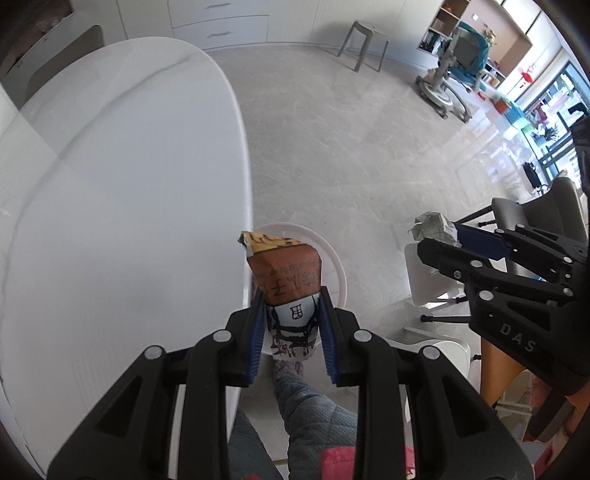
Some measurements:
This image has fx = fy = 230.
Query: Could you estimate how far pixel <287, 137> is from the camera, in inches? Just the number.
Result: 44.7
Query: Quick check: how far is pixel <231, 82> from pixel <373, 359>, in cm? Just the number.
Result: 167.6
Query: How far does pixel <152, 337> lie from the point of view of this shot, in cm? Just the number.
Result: 16.2
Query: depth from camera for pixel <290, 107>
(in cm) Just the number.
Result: 121.5
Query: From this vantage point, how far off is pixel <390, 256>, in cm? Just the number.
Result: 101.6
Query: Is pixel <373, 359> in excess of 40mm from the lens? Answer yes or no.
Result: yes
